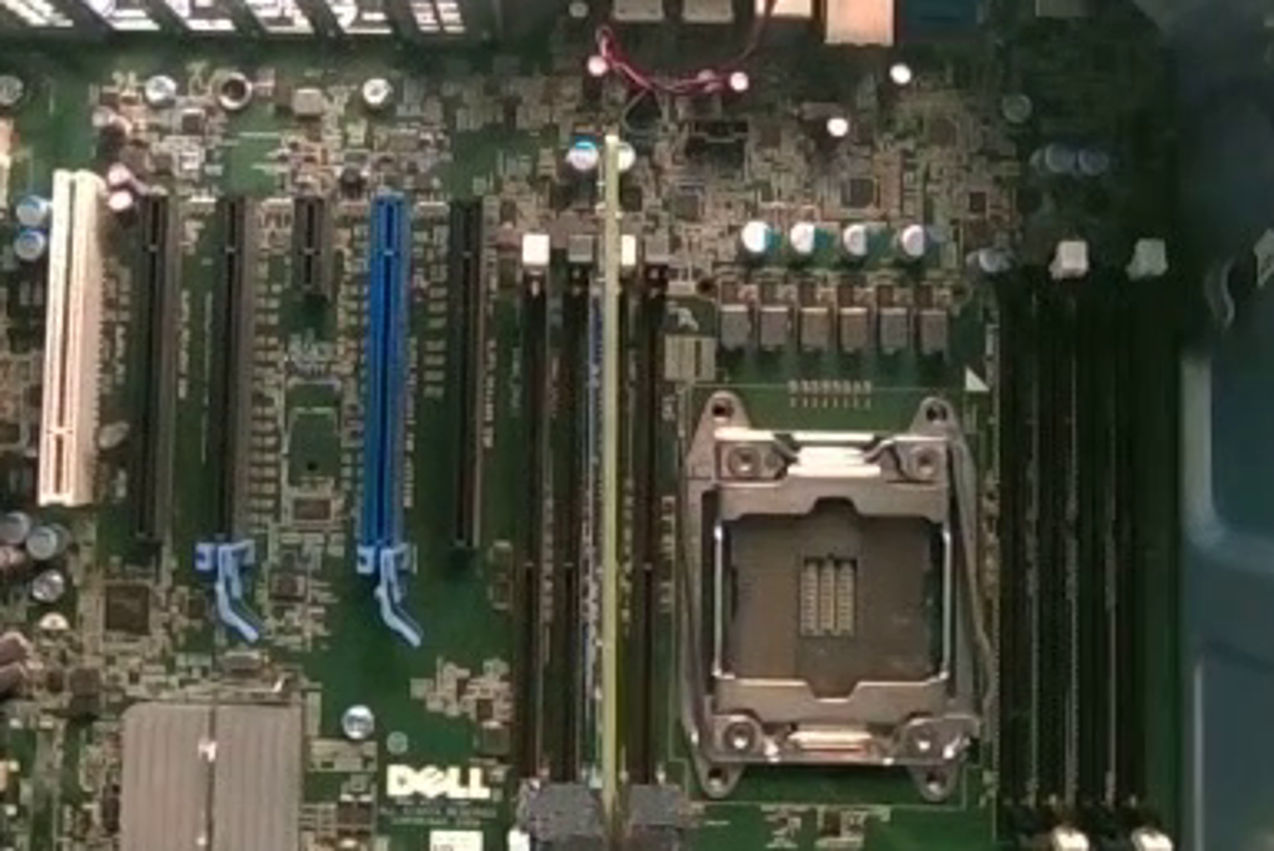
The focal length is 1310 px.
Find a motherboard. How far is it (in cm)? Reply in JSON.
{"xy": [488, 425], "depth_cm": 34.2}
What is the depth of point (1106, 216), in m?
0.343
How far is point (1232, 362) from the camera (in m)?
0.319
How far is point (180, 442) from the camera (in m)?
0.343
